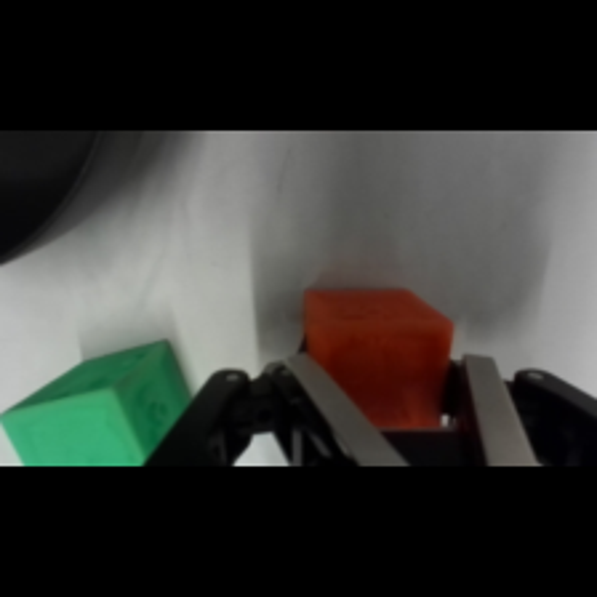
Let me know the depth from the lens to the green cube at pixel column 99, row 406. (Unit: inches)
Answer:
I'd say 5 inches.
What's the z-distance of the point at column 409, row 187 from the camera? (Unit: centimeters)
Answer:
It's roughly 15 centimeters from the lens.
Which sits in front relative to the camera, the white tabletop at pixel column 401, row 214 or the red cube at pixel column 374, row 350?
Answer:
The red cube, it seems.
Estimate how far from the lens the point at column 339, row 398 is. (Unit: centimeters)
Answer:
Somewhere near 9 centimeters.
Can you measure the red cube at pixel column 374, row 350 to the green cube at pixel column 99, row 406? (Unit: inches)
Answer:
I'd say 4 inches.
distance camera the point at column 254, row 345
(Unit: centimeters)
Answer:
17 centimeters, roughly.
